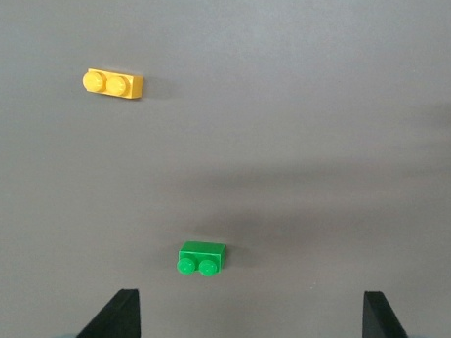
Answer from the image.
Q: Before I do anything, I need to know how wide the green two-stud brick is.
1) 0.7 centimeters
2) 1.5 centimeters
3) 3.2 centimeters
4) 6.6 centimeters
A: 4
